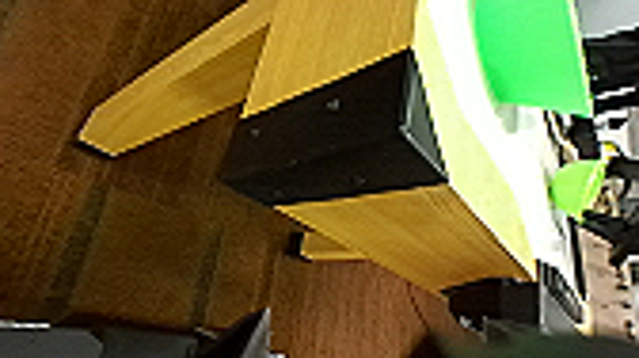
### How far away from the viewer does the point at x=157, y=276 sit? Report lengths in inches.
It's 33.4 in away.

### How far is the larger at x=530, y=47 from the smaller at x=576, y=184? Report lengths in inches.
That's roughly 14.4 in.

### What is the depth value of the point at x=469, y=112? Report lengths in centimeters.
I'd say 29.3 cm.

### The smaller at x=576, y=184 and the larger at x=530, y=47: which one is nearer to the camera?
the larger

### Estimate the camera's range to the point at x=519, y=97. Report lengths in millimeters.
362 mm.

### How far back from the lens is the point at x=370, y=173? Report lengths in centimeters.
Roughly 18.5 cm.

